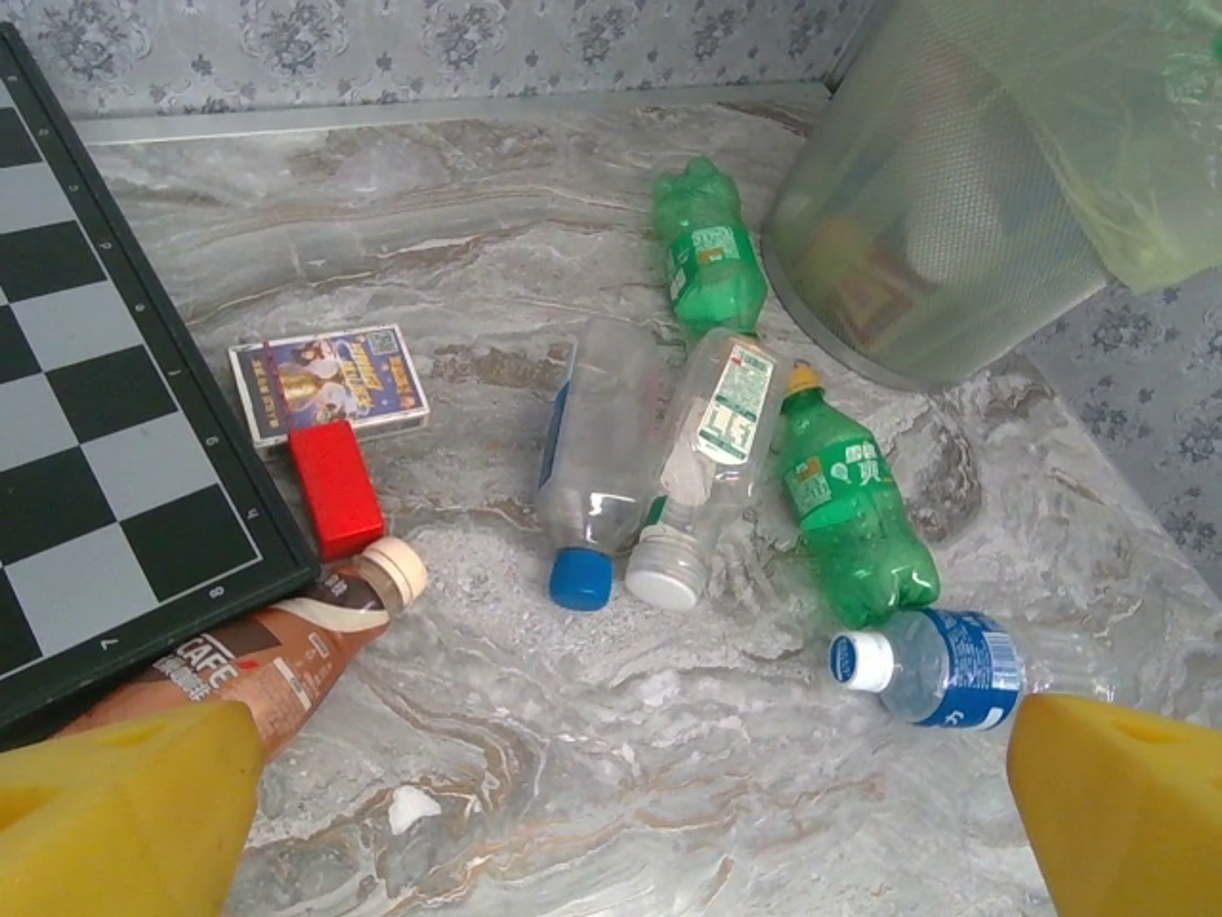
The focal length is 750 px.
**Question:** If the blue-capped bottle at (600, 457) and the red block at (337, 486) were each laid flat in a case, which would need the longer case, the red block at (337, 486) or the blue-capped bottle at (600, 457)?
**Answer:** the blue-capped bottle

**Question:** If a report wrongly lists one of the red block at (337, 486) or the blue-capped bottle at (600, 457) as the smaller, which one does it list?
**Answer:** the blue-capped bottle

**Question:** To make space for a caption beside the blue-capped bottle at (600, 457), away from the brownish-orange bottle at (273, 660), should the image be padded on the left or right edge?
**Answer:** right

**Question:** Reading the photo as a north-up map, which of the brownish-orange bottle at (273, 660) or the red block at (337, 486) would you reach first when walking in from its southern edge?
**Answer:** the brownish-orange bottle

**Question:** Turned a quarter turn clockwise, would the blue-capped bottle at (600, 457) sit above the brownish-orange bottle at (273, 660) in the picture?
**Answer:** no

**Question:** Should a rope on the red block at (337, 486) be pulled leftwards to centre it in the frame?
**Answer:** no

